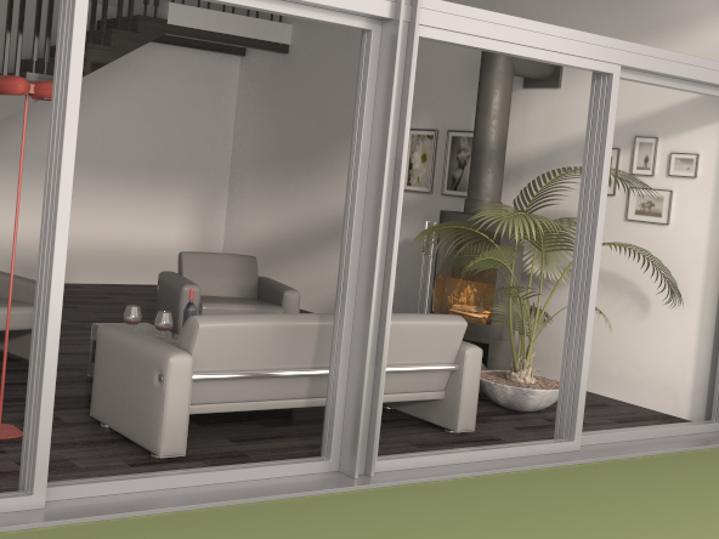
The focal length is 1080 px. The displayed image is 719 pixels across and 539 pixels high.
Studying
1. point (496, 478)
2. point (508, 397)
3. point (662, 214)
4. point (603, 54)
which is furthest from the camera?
point (662, 214)

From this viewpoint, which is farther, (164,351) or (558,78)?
(558,78)

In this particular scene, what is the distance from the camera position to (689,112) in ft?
25.1

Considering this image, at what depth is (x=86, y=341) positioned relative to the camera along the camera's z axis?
8.12m

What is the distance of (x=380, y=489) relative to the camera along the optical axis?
5.17 metres

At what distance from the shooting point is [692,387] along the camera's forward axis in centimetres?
761

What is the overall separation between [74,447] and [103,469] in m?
0.37

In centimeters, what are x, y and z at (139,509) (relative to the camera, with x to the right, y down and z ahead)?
(-91, 99, 444)

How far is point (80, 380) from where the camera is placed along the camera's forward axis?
6772 mm

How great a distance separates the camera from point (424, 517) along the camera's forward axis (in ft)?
15.8

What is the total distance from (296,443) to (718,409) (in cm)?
304

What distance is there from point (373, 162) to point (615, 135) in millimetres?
3535

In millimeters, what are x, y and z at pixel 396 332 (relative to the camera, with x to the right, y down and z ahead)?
(201, 342, 5995)

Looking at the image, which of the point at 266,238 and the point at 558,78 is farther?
the point at 266,238

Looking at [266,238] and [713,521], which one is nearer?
[713,521]

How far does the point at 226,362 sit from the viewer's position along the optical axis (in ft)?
17.7

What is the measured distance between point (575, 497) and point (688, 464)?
4.08 ft

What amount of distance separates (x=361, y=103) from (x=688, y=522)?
8.17ft

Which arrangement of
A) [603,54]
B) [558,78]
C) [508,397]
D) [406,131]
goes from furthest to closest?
[558,78]
[508,397]
[603,54]
[406,131]

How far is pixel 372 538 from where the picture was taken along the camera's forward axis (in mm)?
4481

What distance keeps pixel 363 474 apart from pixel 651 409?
326 centimetres

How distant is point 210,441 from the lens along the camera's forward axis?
5684 mm

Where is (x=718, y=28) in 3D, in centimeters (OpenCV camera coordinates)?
(245, -165, 748)
